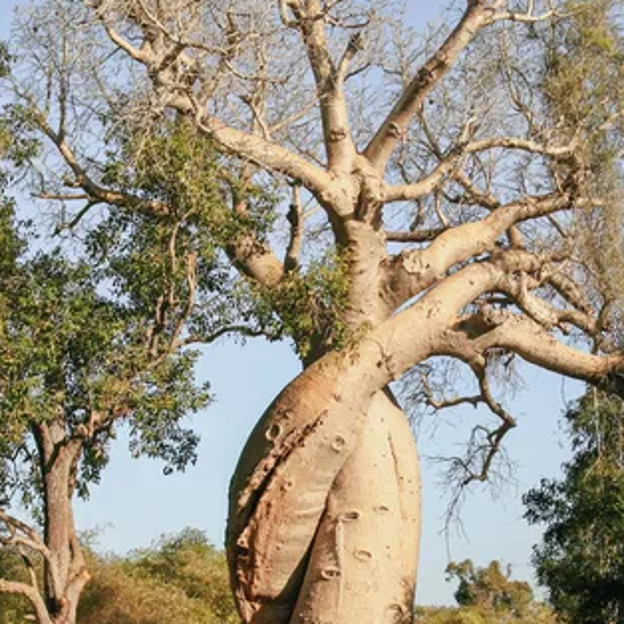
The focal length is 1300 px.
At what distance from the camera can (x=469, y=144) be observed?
1523 cm

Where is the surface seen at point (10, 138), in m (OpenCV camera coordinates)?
(-3.24, -1.87, 13.88)

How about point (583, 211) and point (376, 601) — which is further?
point (583, 211)

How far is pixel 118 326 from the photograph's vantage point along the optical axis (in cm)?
1279

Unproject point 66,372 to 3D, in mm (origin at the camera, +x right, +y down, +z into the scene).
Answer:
(-2500, 616, 13178)

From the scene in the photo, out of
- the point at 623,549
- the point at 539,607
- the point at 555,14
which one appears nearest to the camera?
the point at 623,549

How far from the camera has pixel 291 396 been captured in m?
13.4

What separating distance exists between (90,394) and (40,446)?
5.08 ft

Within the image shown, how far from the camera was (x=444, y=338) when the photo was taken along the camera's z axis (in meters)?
14.2

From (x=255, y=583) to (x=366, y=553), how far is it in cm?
118

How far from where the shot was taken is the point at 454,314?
1415cm

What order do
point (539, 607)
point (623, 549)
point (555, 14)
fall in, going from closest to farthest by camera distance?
1. point (623, 549)
2. point (555, 14)
3. point (539, 607)

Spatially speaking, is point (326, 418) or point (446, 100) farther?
point (446, 100)

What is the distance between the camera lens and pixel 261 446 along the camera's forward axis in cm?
1341

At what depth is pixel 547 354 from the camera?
617 inches

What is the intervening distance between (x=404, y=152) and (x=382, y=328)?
351 centimetres

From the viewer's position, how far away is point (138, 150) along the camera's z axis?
13.0 m

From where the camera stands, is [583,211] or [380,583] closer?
[380,583]

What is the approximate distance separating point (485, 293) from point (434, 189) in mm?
1444

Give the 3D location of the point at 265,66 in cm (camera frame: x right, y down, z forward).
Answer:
(-53, -276, 1453)

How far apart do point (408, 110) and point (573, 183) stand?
8.37 ft

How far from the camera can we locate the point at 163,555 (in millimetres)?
31328

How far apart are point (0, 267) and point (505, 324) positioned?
5.79 m
